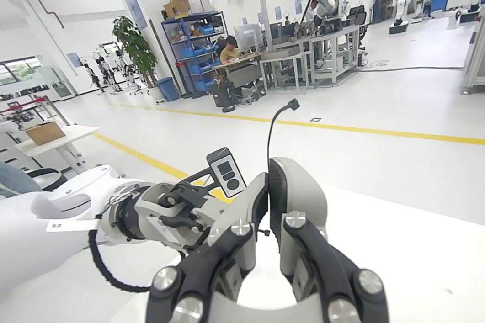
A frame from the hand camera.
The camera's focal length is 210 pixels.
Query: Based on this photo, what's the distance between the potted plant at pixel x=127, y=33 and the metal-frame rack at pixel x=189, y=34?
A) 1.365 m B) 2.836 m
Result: A
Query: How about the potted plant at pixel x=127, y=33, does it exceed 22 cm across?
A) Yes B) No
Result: A
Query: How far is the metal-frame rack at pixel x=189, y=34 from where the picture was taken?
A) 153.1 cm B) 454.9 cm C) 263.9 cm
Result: B
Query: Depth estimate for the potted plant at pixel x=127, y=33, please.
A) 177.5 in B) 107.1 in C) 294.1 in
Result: A
